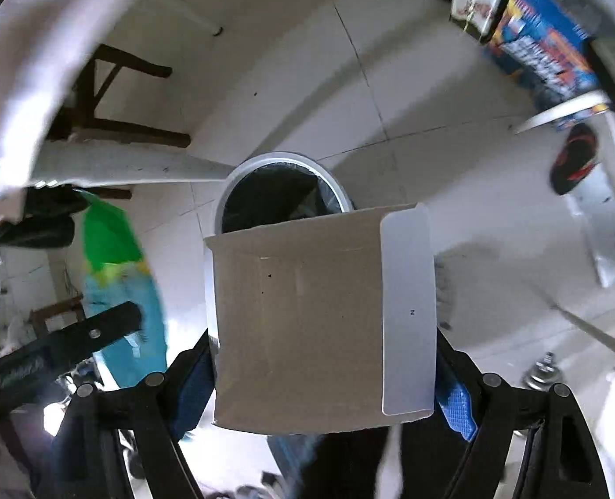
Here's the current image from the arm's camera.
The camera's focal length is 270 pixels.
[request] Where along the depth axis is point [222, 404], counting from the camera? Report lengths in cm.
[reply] 9.0 centimetres
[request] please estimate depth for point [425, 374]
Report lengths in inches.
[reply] 2.9 inches
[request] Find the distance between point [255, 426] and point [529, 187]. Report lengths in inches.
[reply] 27.8 inches
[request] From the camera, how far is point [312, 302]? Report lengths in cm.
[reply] 14.6 centimetres
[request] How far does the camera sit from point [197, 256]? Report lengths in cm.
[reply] 82.5 centimetres
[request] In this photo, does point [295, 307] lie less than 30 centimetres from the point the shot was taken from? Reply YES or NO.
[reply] YES
